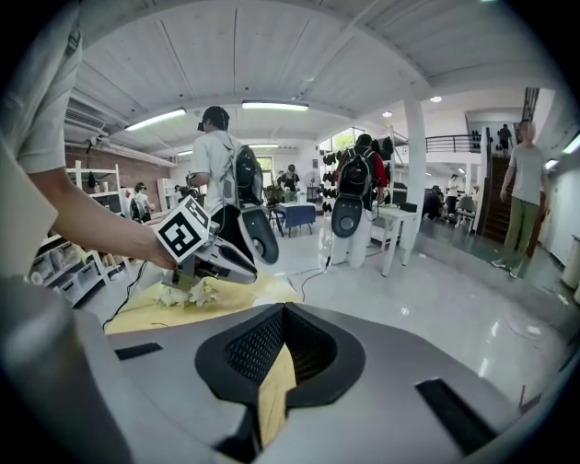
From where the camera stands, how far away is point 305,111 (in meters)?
2.581

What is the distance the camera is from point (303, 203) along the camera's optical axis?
9.083 feet

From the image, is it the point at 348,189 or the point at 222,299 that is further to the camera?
the point at 348,189

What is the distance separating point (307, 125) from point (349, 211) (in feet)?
10.667

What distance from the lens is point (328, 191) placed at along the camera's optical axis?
3329 millimetres

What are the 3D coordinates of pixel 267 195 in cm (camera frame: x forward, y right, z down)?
(417.4, -69.1, -111.5)

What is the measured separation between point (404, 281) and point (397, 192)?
1431mm

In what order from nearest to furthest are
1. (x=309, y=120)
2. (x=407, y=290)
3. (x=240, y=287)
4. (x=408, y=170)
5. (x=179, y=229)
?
(x=179, y=229) < (x=240, y=287) < (x=407, y=290) < (x=408, y=170) < (x=309, y=120)

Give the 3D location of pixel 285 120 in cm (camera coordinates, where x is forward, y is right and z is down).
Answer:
(296.2, -10.5, -280.8)

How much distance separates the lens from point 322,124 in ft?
10.508

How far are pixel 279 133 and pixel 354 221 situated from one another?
12.253ft

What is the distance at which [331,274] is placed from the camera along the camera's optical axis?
5.343 ft

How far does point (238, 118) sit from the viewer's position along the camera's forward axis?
265.8 centimetres

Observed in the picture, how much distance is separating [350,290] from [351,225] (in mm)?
708

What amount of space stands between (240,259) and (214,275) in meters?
0.073

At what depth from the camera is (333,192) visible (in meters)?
3.159

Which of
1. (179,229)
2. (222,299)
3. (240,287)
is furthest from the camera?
(240,287)

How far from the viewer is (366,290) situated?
51.51 inches

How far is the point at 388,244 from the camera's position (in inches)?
87.80

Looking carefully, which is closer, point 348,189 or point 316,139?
point 348,189

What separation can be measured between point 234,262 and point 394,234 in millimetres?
1612

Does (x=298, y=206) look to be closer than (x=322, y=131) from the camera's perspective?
Yes

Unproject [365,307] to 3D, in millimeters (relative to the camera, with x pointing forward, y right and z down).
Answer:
(1103, 690, 690)
